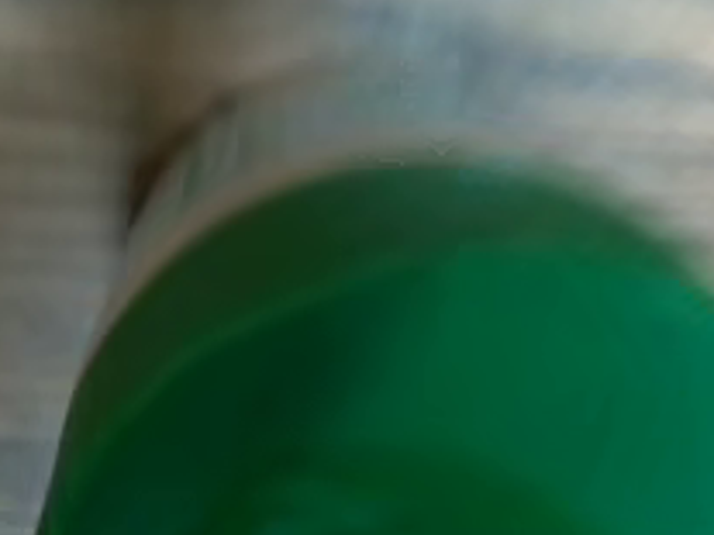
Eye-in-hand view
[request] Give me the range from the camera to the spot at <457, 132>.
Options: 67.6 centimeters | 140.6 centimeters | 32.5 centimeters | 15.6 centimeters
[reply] 15.6 centimeters
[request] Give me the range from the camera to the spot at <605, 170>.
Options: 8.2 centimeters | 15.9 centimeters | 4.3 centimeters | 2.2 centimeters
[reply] 15.9 centimeters
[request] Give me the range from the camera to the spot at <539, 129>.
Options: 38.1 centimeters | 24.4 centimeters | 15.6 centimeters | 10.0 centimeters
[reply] 15.6 centimeters
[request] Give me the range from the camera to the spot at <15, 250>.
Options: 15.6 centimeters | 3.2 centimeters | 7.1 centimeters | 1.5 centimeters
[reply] 15.6 centimeters
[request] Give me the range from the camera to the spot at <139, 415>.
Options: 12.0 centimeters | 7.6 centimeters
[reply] 7.6 centimeters
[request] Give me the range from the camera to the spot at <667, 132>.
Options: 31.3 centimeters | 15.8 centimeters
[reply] 15.8 centimeters
